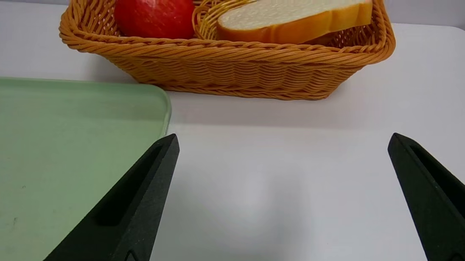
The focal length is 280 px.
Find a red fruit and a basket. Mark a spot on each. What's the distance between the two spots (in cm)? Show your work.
Red fruit: pixel (148, 18), depth ~ 26.2 cm
Basket: pixel (200, 65), depth ~ 25.8 cm
Gap across the image ~ 6.9 cm
Depth gap = 26.2 - 25.8 = 0.4 cm
Straight-line distance = sqrt(gap across the image**2 + depth gap**2) = sqrt(6.9**2 + 0.4**2) = 6.9 cm
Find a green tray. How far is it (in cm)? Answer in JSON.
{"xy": [72, 129], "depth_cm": 28.1}
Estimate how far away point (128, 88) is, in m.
0.305
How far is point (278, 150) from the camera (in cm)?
28.4
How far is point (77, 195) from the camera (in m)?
0.241
